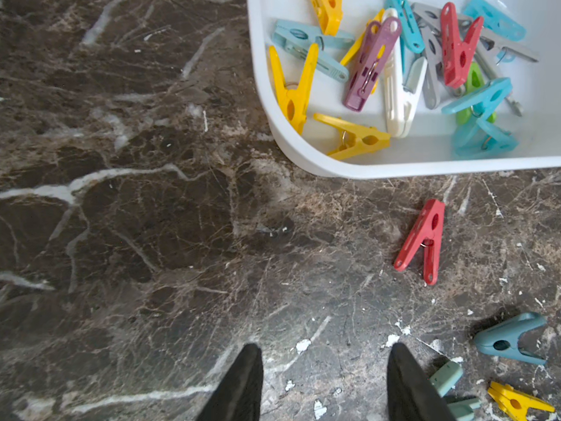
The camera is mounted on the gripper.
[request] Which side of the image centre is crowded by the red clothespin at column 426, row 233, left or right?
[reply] Right
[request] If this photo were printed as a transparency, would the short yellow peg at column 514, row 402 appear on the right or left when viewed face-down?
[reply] Left
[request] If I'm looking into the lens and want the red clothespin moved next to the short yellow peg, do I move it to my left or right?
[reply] Left
